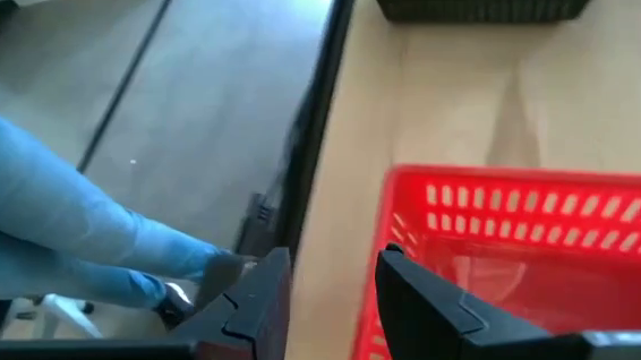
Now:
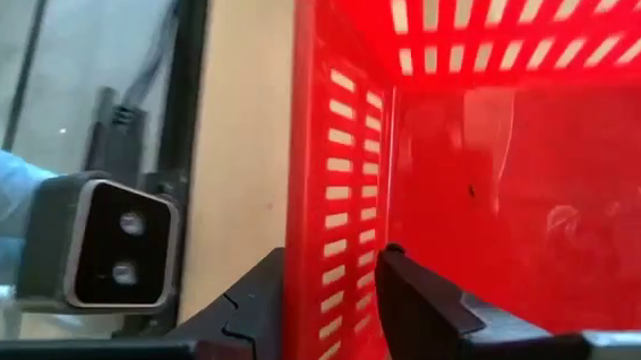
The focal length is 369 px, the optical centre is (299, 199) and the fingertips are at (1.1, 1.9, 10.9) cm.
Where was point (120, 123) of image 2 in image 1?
[261, 218]
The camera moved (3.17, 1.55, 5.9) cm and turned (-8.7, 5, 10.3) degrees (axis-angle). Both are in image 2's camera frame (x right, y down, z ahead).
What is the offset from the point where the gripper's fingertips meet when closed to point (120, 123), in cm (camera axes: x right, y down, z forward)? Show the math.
In image 1: (261, 218)
Lens distortion: small
Corrected for the turn = (261, 218) rotated by (8.7, -5, -10.3) degrees = (227, 172)
Shift in x = 227 − 120 = 107 px
Pixels from centre = 227 − 299 = -72 px
Depth = (focal length × move right − pixels from centre × move ahead) / shift = (369 × 3.17 − (-72) × 5.9) / 107 = (1169.73 − (-424.8)) / 107 = 1594.53 / 107 = 14.9 cm
Right of the camera = (x − centre x) × depth / focal length = (120 − 299) × 14.9 / 369 = -7.2 cm
Down from the camera = (y − centre y) × depth / focal length = (123 − 199) × 14.9 / 369 = -3.1 cm
From the fingertips = (right, down, depth) − fingertips = (-7.2, -3.1, 14.9) − (1.1, 1.9, 10.9) = (-8.3, -5.0, 4.0) cm
If I closed now, would that point be between the fingertips? no
